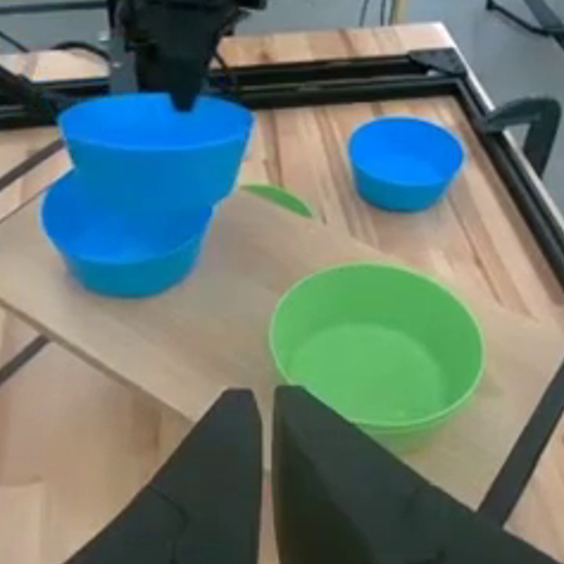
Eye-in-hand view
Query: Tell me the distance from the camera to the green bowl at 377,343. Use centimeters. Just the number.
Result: 47.5
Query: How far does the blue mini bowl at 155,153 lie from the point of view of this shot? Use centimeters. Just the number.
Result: 44.1
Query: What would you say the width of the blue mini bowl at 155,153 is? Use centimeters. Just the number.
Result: 10.3
